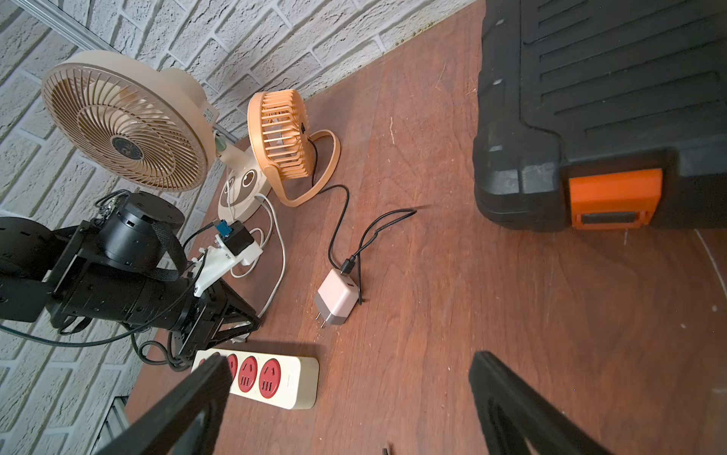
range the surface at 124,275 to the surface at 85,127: 0.28m
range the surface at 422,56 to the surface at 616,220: 0.33m
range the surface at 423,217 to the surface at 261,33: 0.49m
